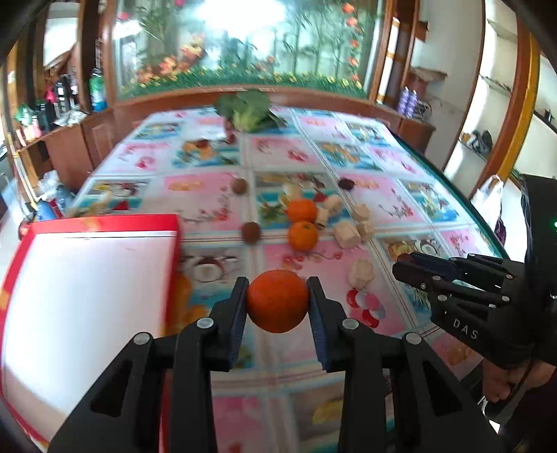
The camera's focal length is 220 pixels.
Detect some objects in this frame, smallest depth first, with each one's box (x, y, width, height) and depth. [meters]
brown round nut: [241, 222, 20, 22], 0.215 m
brown round nut: [230, 178, 18, 17], 0.275 m
brown round nut: [338, 178, 17, 13], 0.311 m
brown round nut: [224, 131, 12, 13], 0.399 m
green leafy vegetable: [215, 90, 70, 42], 0.415 m
brown round nut: [223, 118, 12, 13], 0.445 m
purple bottle: [397, 86, 13, 29], 1.101 m
purple bottle: [405, 90, 13, 28], 1.101 m

